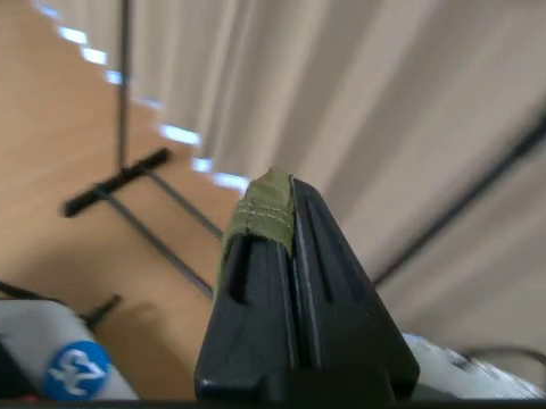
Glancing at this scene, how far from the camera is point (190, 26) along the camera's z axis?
90.9 centimetres

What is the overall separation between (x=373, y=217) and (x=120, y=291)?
2.241 ft

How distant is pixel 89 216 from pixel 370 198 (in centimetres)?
76.8

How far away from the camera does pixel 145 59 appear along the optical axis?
1.15m

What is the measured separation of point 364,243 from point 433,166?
322 millimetres

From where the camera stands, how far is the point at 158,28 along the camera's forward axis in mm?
1068

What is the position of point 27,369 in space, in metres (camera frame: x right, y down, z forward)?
(-0.382, 0.258, 0.555)

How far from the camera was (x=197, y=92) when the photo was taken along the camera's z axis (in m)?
1.07

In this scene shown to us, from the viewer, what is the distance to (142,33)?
42.57 inches

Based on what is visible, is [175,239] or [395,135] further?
[175,239]

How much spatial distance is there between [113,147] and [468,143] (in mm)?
1011

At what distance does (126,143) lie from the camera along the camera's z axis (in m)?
1.21

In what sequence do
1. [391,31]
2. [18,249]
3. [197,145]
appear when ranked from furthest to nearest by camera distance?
[197,145] → [18,249] → [391,31]

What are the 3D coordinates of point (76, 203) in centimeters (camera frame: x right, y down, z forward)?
(-55.9, -0.2, 102.8)

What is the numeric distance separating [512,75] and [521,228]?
329 millimetres

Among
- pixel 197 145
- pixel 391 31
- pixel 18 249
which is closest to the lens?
pixel 391 31

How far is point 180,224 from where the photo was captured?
3.535 feet

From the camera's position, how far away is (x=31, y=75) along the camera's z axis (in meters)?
1.29

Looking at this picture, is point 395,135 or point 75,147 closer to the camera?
point 395,135

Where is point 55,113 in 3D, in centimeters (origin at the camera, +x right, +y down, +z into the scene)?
(-73.9, -31.1, 121.5)

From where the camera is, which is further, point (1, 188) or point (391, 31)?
point (1, 188)

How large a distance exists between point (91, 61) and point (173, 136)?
52.4cm

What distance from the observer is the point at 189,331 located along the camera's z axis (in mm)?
910
